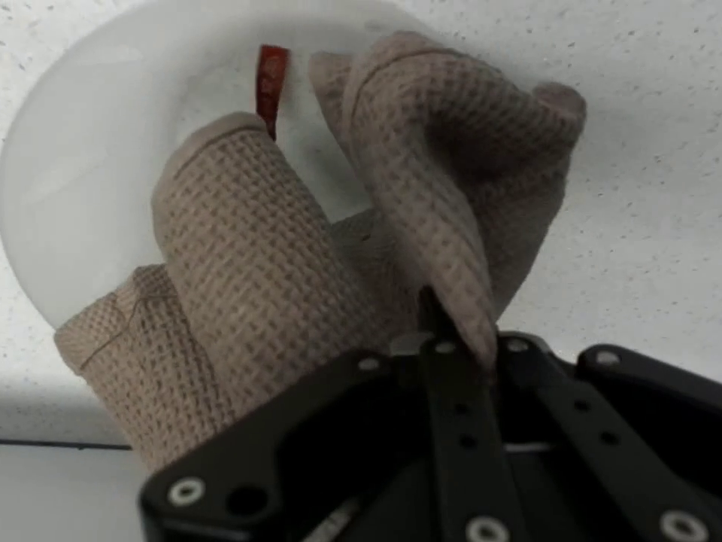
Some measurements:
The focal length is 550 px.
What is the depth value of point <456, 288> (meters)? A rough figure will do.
The depth is 0.13 m.
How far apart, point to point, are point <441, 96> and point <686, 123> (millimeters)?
The distance is about 220 mm.
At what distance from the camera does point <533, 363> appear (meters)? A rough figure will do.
That's 0.12 m.
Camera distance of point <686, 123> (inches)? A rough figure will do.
Estimated at 12 in.
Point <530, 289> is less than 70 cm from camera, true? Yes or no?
Yes
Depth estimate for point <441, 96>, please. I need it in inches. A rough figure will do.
6 in from the camera.
